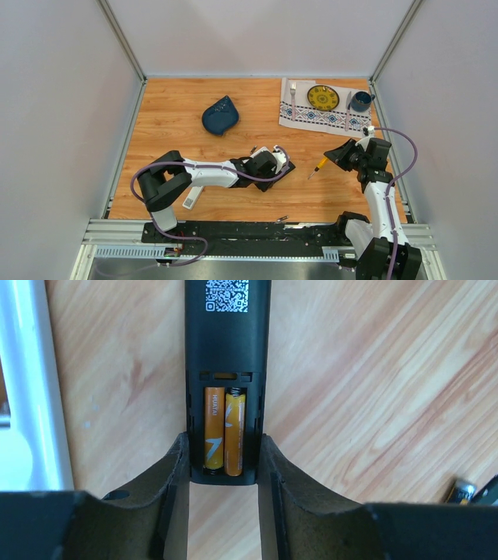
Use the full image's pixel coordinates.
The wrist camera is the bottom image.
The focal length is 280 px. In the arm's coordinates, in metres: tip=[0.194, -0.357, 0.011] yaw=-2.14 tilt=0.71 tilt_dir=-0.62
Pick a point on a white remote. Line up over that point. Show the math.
White remote: pixel (29, 386)
Where the gripper would land: (226, 440)
Error right in the image ~ -0.089 m
Error up in the image ~ 0.030 m
Image right, in the arm's axes = (cos(yaw), sin(yaw)) = (cos(-2.14), sin(-2.14)) = (-0.539, -0.842)
Image up, in the arm's axes = (-sin(yaw), cos(yaw)) = (0.842, -0.539)
Move = error right * image right + error up * image up = -0.089 * (-0.539, -0.842) + 0.030 * (0.842, -0.539) = (0.073, 0.059) m
New position = tip + move = (0.194, -0.357) + (0.073, 0.059) = (0.267, -0.298) m
Length of the move = sqrt(0.073**2 + 0.059**2) = 0.094 m
Lined up before the move (within 0.02 m)? 0.094 >= 0.02, so no
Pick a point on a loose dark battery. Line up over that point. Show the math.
Loose dark battery: pixel (464, 490)
Where the gripper would land: (226, 440)
Error right in the image ~ 0.141 m
Error up in the image ~ -0.032 m
Image right, in the arm's axes = (cos(yaw), sin(yaw)) = (cos(-2.14), sin(-2.14)) = (-0.539, -0.842)
Image up, in the arm's axes = (-sin(yaw), cos(yaw)) = (0.842, -0.539)
Move = error right * image right + error up * image up = 0.141 * (-0.539, -0.842) + (-0.032) * (0.842, -0.539) = (-0.103, -0.101) m
New position = tip + move = (0.194, -0.357) + (-0.103, -0.101) = (0.091, -0.458) m
Length of the move = sqrt((-0.103)**2 + (-0.101)**2) = 0.144 m
Lined up before the move (within 0.02 m)? 0.144 >= 0.02, so no
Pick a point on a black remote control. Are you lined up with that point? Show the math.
Black remote control: pixel (228, 321)
Where the gripper would land: (226, 440)
Error right in the image ~ -0.001 m
Error up in the image ~ 0.059 m
Image right, in the arm's axes = (cos(yaw), sin(yaw)) = (cos(-2.14), sin(-2.14)) = (-0.539, -0.842)
Image up, in the arm's axes = (-sin(yaw), cos(yaw)) = (0.842, -0.539)
Move = error right * image right + error up * image up = -0.001 * (-0.539, -0.842) + 0.059 * (0.842, -0.539) = (0.050, -0.031) m
New position = tip + move = (0.194, -0.357) + (0.050, -0.031) = (0.244, -0.388) m
Length of the move = sqrt(0.050**2 + (-0.031)**2) = 0.059 m
Lined up (within 0.02 m)? 0.059 >= 0.02, so no
